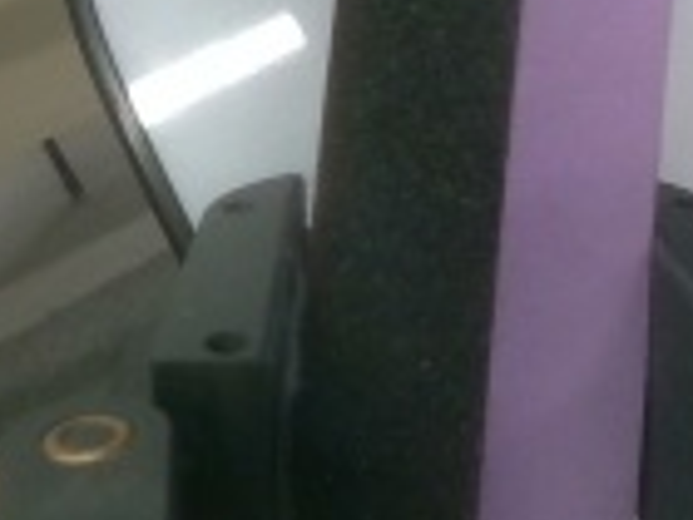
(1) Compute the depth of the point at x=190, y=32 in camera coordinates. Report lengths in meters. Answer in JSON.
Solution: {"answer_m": 0.138}
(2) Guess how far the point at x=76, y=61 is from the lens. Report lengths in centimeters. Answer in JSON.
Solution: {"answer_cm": 138.9}
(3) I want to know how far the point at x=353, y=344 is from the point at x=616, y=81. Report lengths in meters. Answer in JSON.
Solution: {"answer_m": 0.031}
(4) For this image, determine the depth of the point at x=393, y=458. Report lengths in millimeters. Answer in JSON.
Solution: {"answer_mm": 89}
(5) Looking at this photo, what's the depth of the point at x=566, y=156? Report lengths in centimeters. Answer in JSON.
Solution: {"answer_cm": 9.0}
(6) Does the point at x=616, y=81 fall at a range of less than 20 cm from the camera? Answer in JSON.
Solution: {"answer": true}
